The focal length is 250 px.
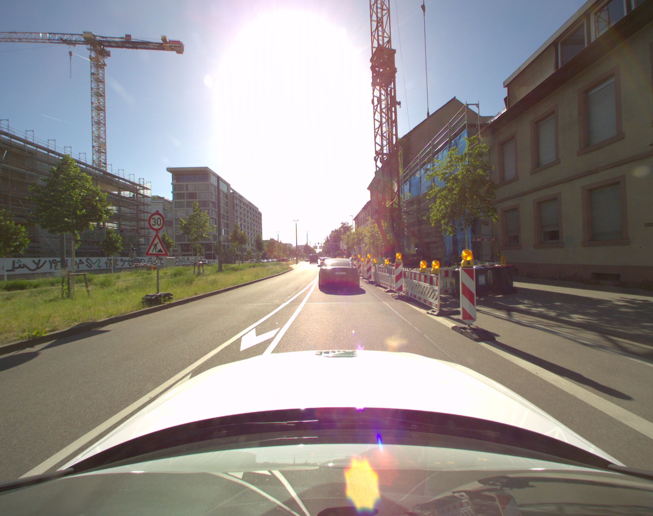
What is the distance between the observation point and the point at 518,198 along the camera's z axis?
1279 centimetres

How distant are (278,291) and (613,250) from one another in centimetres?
1264

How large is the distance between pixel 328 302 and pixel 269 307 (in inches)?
75.6

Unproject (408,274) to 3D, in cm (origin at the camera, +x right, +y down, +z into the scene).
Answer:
(291, 57, 881)

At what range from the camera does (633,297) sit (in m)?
6.87

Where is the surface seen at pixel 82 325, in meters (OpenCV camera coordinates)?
(-5.11, 1.40, 5.45)

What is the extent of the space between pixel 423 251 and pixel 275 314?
1091 cm

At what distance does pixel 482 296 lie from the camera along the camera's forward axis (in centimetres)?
886

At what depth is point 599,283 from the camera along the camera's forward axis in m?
9.09

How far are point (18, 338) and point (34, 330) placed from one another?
0.60m

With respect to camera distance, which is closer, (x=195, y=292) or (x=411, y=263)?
(x=195, y=292)

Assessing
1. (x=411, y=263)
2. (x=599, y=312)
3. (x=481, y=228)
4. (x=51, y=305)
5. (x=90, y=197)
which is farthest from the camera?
(x=481, y=228)

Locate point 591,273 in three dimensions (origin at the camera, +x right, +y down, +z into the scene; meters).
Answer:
(10.16, 0.59, 9.40)

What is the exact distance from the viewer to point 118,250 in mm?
30937

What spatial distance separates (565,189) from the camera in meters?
10.3

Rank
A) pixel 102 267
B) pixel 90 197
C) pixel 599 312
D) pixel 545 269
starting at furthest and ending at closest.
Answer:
pixel 102 267, pixel 545 269, pixel 90 197, pixel 599 312

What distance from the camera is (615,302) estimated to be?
21.6ft

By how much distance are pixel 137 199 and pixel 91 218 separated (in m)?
65.9

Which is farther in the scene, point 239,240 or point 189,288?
point 239,240

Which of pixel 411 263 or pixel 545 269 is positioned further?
pixel 411 263

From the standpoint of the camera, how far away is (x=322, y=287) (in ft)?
39.7

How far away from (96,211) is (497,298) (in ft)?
50.8

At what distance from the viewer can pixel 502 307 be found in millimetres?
7261
